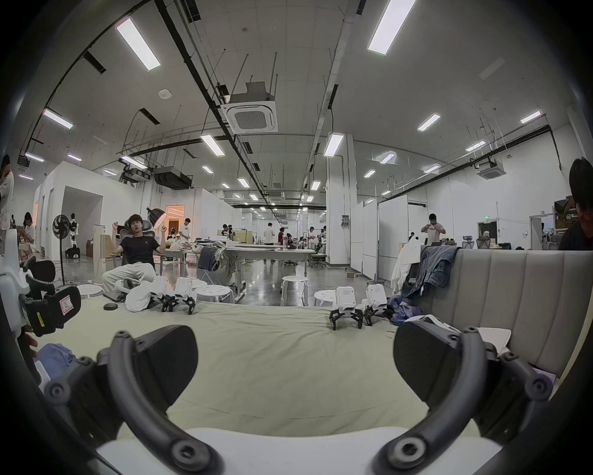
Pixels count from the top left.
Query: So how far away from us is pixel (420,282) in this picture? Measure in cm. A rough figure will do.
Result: 75 centimeters
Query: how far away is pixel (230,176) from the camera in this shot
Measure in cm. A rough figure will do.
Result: 763 centimeters
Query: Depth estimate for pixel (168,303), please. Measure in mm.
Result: 787 millimeters
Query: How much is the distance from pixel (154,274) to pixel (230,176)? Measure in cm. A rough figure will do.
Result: 725 centimeters
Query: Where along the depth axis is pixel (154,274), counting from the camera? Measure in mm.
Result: 1347 millimeters
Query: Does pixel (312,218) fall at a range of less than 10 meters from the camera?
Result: yes
